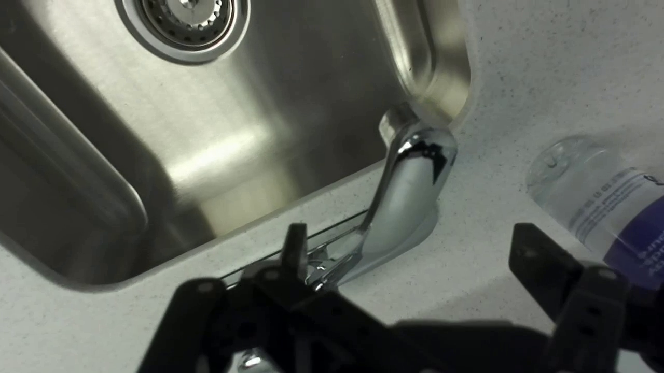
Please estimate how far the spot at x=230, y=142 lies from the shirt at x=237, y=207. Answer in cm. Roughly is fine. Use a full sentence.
I don't see the shirt anywhere in the frame.

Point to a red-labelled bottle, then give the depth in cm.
No red-labelled bottle in view, so I can't say.

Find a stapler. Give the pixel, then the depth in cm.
The camera can't see the stapler from here.

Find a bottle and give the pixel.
x=596, y=197

